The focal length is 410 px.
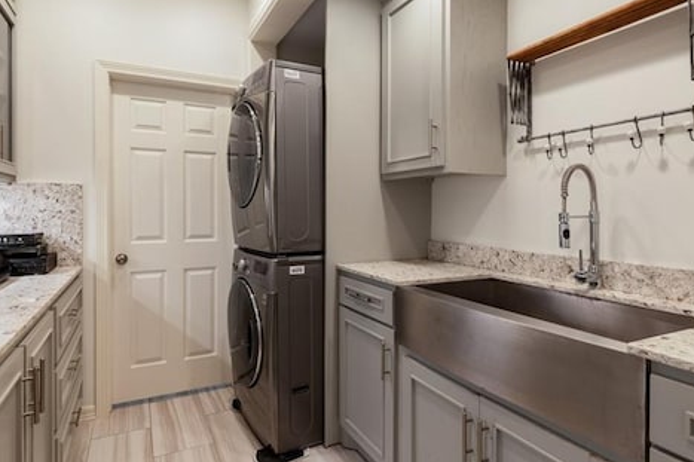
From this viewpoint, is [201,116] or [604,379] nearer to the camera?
[604,379]

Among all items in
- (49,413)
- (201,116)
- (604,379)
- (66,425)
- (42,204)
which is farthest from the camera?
(201,116)

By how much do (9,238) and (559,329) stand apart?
2348 mm

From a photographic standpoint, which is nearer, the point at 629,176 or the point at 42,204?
the point at 629,176

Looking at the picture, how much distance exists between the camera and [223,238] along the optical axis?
8.65ft

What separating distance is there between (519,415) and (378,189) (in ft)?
4.21

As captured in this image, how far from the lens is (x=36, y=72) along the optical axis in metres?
2.02

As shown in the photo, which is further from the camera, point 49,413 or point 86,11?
point 86,11

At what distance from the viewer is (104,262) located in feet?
7.22

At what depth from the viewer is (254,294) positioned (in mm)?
2068

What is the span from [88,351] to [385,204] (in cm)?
188

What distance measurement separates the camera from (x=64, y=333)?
1.67m

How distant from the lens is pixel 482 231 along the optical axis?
85.4 inches

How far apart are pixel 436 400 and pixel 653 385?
2.38ft

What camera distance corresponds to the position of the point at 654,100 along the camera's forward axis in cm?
155

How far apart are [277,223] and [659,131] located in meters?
1.52

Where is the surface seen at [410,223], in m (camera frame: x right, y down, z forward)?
(0.35, -0.05, 2.38)

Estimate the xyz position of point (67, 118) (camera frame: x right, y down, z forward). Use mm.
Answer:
(-1569, -633, 2100)

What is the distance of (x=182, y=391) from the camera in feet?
8.43

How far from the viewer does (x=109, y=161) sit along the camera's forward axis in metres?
2.20

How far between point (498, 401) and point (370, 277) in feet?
2.37

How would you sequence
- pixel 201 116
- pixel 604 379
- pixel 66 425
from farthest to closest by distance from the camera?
1. pixel 201 116
2. pixel 66 425
3. pixel 604 379

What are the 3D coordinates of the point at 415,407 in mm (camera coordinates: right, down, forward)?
(252, 675, 1632)
